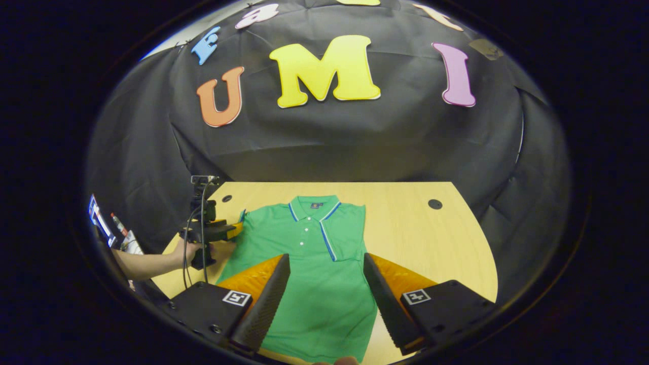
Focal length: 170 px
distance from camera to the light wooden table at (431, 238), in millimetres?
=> The light wooden table at (431, 238) sits about 366 mm away.
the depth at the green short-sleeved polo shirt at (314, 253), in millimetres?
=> About 388 mm.
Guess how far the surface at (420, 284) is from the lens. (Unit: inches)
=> 3.0 in.
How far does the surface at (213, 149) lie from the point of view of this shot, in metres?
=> It's roughly 0.643 m from the lens.
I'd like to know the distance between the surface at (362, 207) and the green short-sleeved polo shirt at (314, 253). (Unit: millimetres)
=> roughly 230 mm
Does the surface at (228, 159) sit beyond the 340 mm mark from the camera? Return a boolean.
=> True
